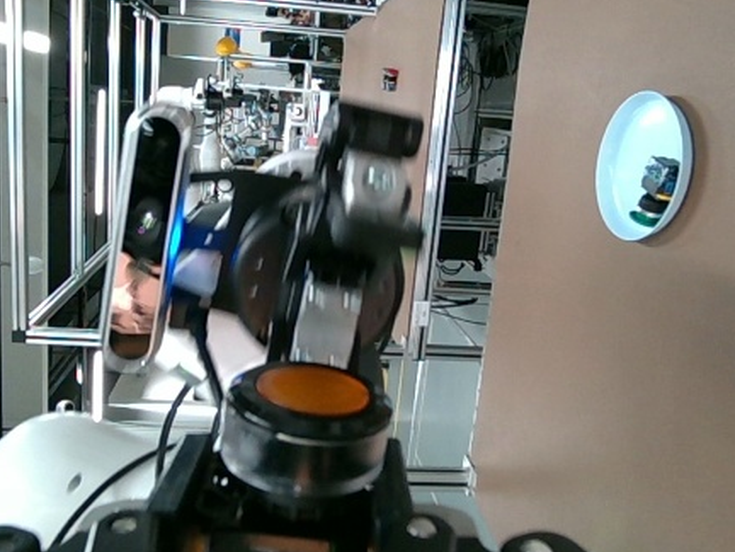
- What's the camera depth reading for the point at (x=511, y=215)?
- approx. 1.283 m
- The point at (x=512, y=428) is how far from the camera?
- approx. 1.229 m
- The point at (x=446, y=120) is how far from the camera?
- approx. 1.914 m
- Of the point at (x=518, y=520) and the point at (x=444, y=511), which lies nearer to the camera?
- the point at (x=444, y=511)
- For the log: distance between the point at (x=512, y=428) and the point at (x=444, y=511)?
- approx. 1.141 m
- dist the point at (x=446, y=120) to the point at (x=511, y=215)?
- approx. 0.717 m
- Estimate how far from the lens the point at (x=633, y=465) is.
- approx. 0.850 m
